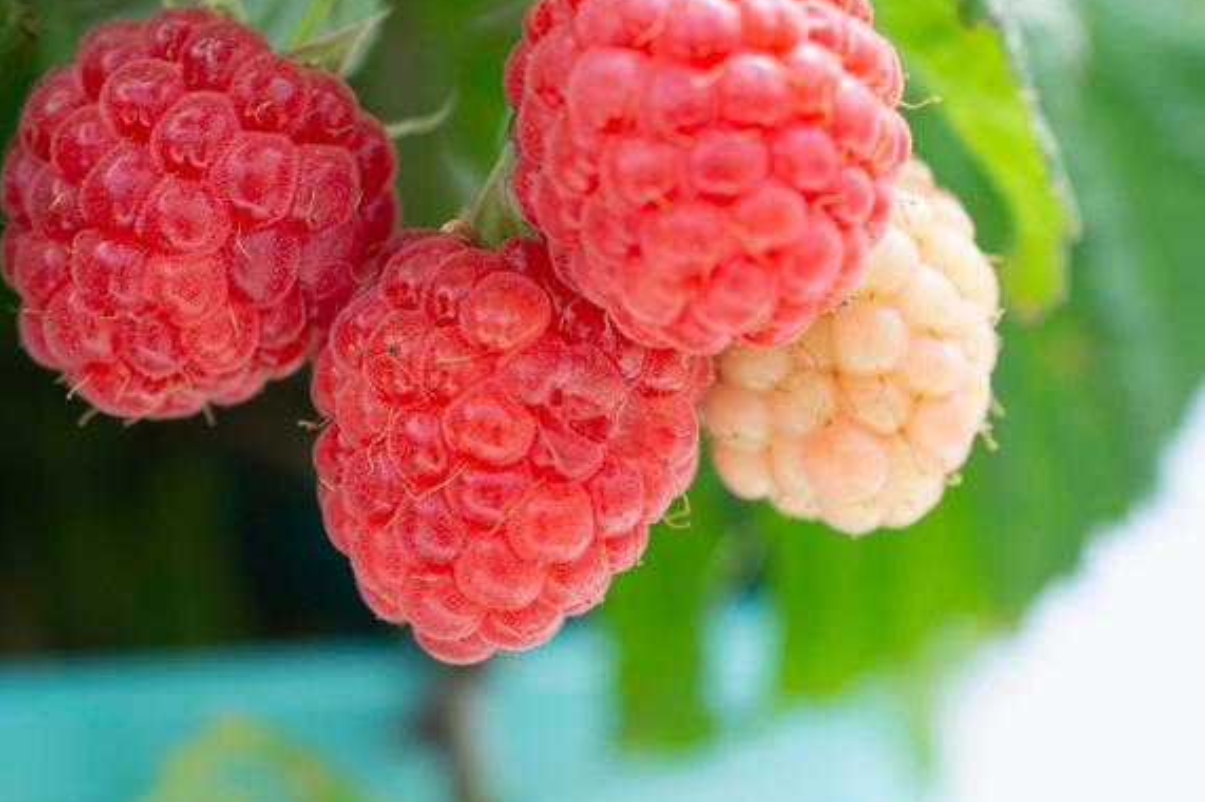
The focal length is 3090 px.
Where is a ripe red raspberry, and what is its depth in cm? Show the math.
Position in the image: (494, 444)
Endpoints: (465, 241), (515, 646)
Apparent span = sqrt((515 - 465)^2 + (646 - 241)^2) = 408 px
True span ≈ 2.1 cm
Depth = focal length * true span / apparent span = 3090 * 2.1 / 408 = 15.9 cm
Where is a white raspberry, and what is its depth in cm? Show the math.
Position in the image: (868, 380)
Endpoints: (775, 507), (973, 228)
Apparent span = sqrt((973 - 775)^2 + (507 - 228)^2) = 342 px
True span ≈ 1.9 cm
Depth = focal length * true span / apparent span = 3090 * 1.9 / 342 = 17.2 cm
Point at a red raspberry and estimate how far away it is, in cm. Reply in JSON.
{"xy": [708, 134], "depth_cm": 15.0}
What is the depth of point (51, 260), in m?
0.167
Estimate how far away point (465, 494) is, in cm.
16.0
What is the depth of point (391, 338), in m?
0.160
